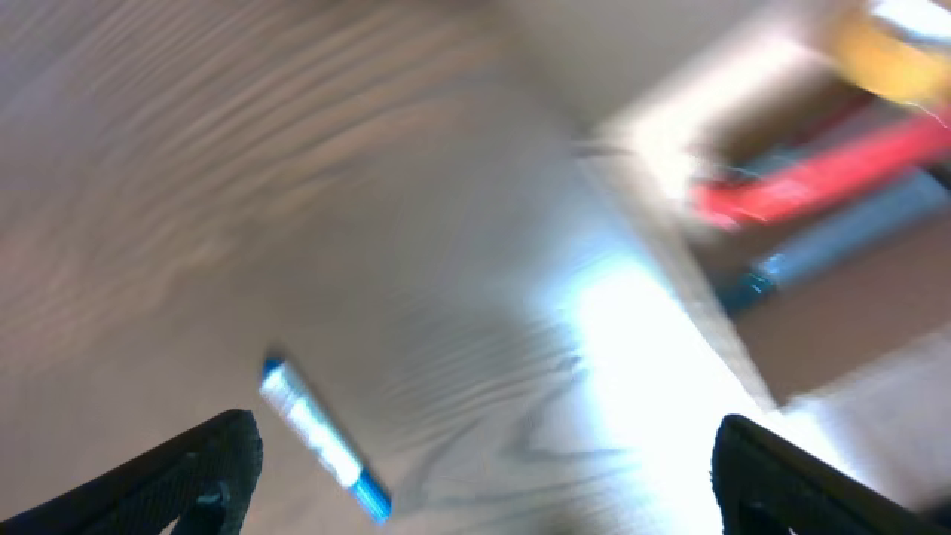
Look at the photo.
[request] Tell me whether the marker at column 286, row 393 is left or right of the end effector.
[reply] left
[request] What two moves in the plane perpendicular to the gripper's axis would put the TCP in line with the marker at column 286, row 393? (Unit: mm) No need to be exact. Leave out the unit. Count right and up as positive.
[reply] -133, -150
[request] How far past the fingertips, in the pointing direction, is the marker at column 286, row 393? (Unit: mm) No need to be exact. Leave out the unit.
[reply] 188
